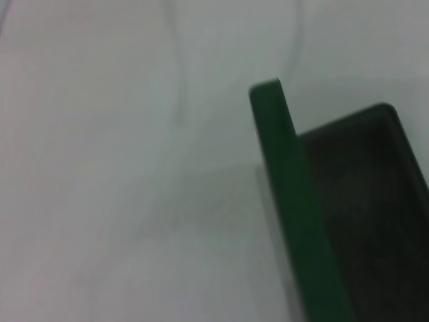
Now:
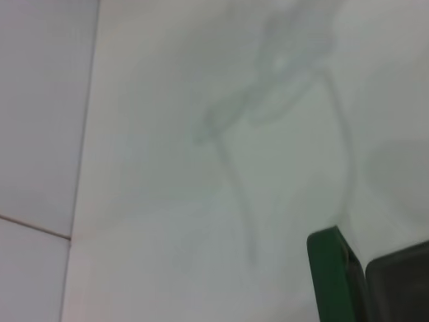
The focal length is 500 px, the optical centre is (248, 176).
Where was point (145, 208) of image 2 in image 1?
[92, 23]
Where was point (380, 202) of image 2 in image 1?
[337, 73]
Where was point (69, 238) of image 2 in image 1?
out of view
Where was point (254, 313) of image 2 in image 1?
[184, 146]
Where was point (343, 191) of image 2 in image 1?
[305, 55]
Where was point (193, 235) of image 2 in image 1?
[140, 62]
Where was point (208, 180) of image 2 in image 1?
[169, 12]
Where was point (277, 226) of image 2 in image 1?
[230, 73]
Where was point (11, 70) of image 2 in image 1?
out of view
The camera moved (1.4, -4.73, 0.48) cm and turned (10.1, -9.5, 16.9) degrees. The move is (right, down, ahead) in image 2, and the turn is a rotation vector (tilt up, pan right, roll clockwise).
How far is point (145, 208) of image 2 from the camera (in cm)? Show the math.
In image 1: (92, 23)
Lens distortion: small
Without the rotation = (92, 23) rotated by (-10.1, 9.5, -16.9) degrees = (159, 155)
Parallax in y = 155 - 208 = -53 px
Pixels from centre = 155 - 176 = -21 px
Depth = (focal length * move down - pixels from centre * move ahead) / parallax = (500 * (-4.73) - (-21) * 0.48) / (-53) = (-2365 - (-10.08)) / (-53) = -2354.92 / (-53) = 44.4 cm
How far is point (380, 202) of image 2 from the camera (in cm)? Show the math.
In image 1: (337, 73)
Lens distortion: small
Without the rotation = (337, 73) rotated by (-10.1, 9.5, -16.9) degrees = (399, 125)
Parallax in y = 125 - 202 = -77 px
Pixels from centre = 125 - 176 = -51 px
Depth = (focal length * move down - pixels from centre * move ahead) / parallax = (500 * (-4.73) - (-51) * 0.48) / (-77) = (-2365 - (-24.48)) / (-77) = -2340.52 / (-77) = 30.4 cm
